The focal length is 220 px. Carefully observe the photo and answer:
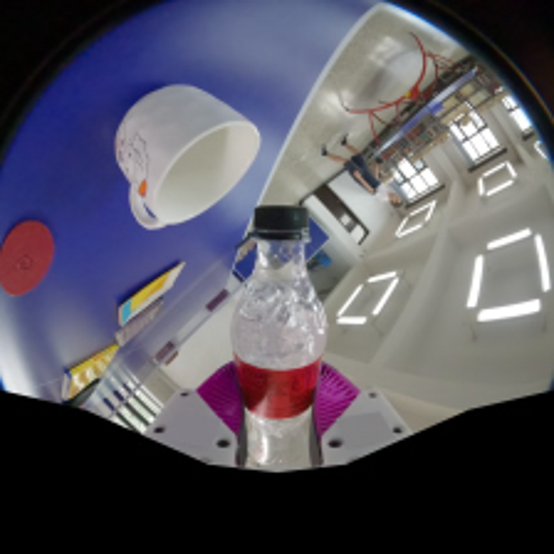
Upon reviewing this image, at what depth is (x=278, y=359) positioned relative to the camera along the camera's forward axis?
12.5 cm

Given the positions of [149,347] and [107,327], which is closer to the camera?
[107,327]

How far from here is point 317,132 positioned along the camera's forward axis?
2531 mm

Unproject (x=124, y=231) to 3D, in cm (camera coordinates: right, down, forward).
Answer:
(-20.2, -6.0, 22.9)

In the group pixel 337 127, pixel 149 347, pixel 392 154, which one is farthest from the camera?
pixel 392 154

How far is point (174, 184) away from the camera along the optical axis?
0.448ft

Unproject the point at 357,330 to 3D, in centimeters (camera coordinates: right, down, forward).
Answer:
(209.8, 141.1, 529.1)

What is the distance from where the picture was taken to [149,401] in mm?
4192

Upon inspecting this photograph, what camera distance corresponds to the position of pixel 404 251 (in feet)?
18.273

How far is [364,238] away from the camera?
317.91 inches

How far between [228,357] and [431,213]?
25.840 feet

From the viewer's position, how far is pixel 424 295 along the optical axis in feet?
10.149

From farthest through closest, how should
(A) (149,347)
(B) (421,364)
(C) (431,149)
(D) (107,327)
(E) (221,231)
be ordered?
(C) (431,149) → (B) (421,364) → (A) (149,347) → (E) (221,231) → (D) (107,327)

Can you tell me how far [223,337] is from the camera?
5.902 meters

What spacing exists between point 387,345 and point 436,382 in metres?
1.376

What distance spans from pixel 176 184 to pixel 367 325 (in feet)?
18.574

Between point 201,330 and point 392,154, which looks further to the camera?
point 392,154

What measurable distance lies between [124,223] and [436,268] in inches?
175.03

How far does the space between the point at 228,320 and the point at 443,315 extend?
5355mm

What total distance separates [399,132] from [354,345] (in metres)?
4.597

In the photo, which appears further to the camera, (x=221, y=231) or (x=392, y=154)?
(x=392, y=154)

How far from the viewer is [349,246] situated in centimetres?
733.7

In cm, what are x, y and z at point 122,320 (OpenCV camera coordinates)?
(-37.9, 10.7, 41.9)
